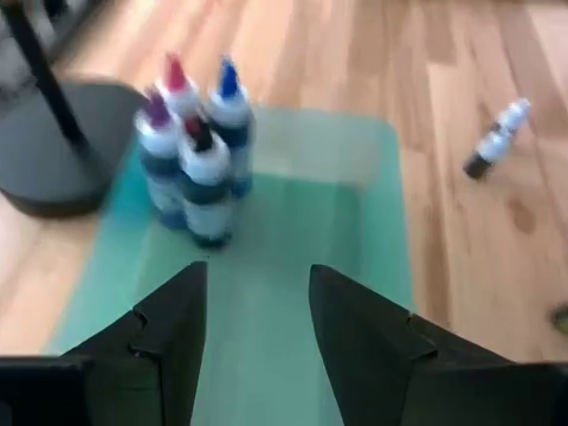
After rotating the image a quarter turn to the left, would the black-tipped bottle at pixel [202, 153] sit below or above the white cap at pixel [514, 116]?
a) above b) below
b
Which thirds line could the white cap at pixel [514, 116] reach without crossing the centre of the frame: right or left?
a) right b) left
a
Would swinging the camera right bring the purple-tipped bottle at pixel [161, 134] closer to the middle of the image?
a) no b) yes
a
